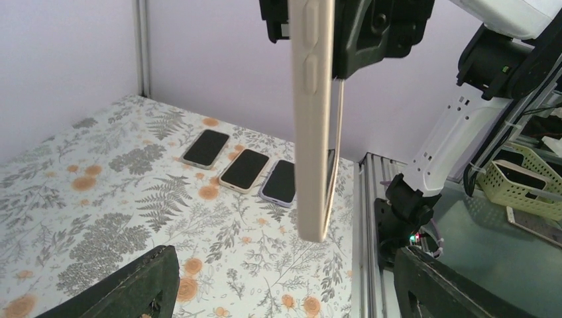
larger camera distance point x=523, y=179 or point x=359, y=205:
Point x=523, y=179.
point x=213, y=20 depth value:
0.763 metres.
point x=529, y=71 camera distance:
0.368 metres.
measured depth of point x=62, y=100:
0.641 metres.
